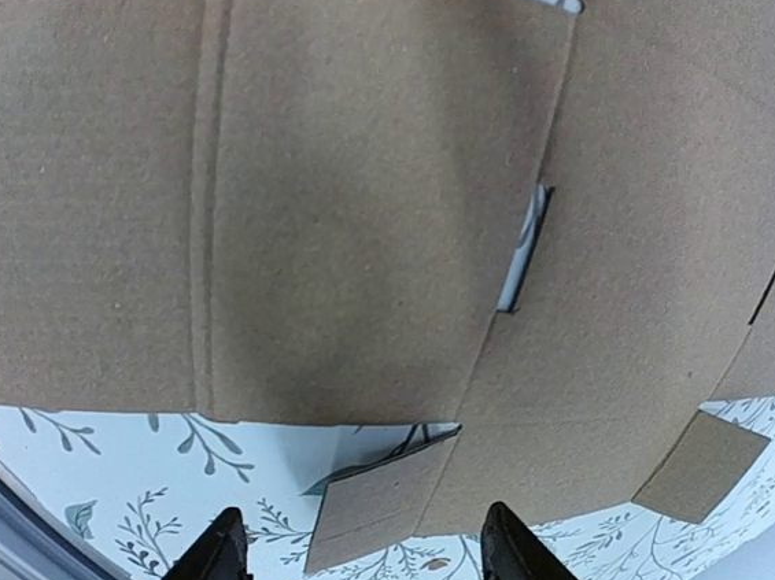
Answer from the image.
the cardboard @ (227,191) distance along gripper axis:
1.6cm
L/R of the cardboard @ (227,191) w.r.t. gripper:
left
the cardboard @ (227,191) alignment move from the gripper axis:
left: 2.4cm, then up: 6.9cm
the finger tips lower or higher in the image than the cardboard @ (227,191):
lower
